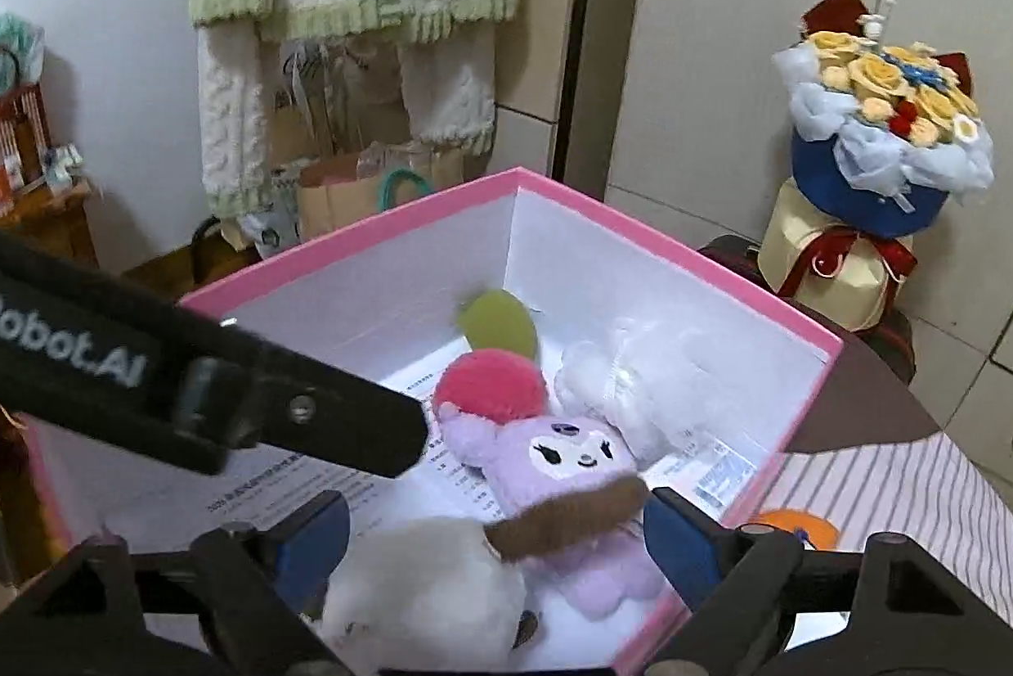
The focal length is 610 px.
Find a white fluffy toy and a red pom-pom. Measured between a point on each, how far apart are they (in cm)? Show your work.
White fluffy toy: pixel (651, 375), depth ≈ 27.2 cm
Red pom-pom: pixel (491, 383), depth ≈ 29.7 cm
Offset in the image plane ≈ 7.3 cm
Depth offset = 29.7 − 27.2 = 2.5 cm
Straight-line distance = √(offset in the image plane² + depth offset²) = √(7.3² + 2.5²) = 7.7 cm
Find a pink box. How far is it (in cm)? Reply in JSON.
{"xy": [356, 244], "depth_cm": 27.9}
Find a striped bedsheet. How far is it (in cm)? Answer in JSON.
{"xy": [961, 522], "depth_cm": 31.2}
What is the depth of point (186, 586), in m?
0.079
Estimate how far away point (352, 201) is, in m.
1.027
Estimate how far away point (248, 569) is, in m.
0.078
